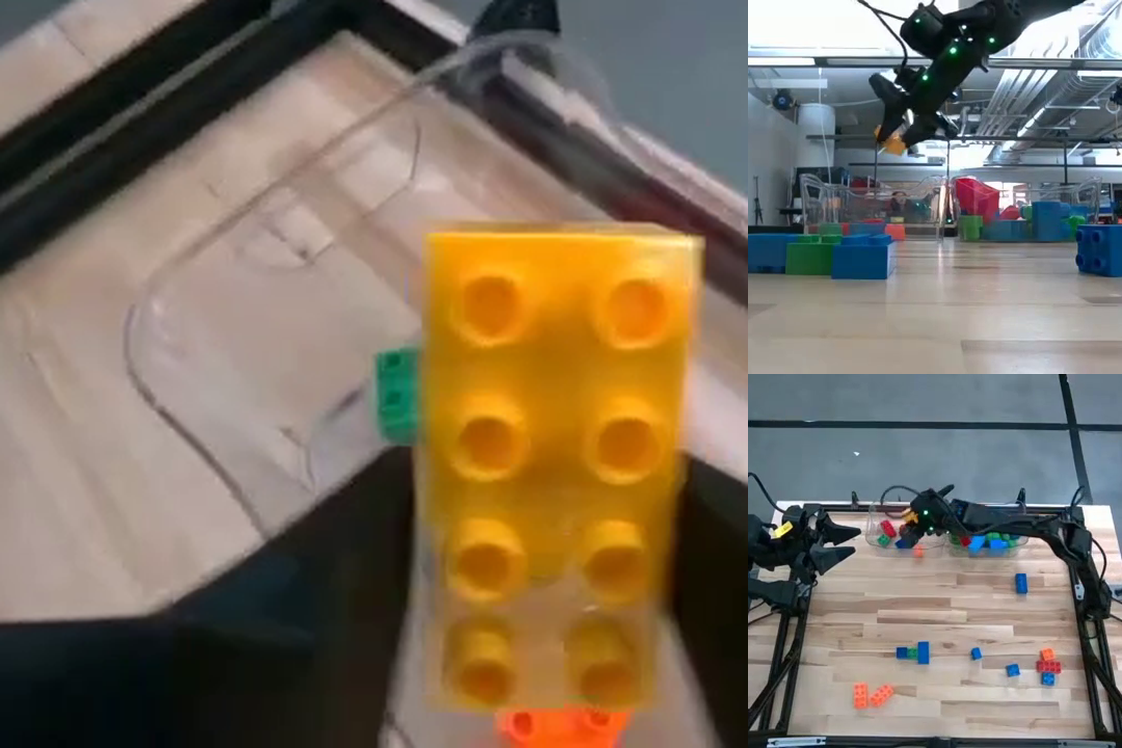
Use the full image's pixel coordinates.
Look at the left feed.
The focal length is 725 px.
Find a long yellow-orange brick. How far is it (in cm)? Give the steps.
Position in the image: (551, 429)
Opposite edges: (421, 470), (684, 481)
Size in pixels = sqrt((684 - 421)^2 + (481 - 470)^2) = 263 px
Real size ≈ 3.3 cm
Distance from the camera = focal length * real size / size in pixels = 725 * 3.3 / 263 = 9.1 cm
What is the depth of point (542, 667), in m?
0.093
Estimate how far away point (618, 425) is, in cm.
8.5
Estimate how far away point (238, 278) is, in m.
0.350
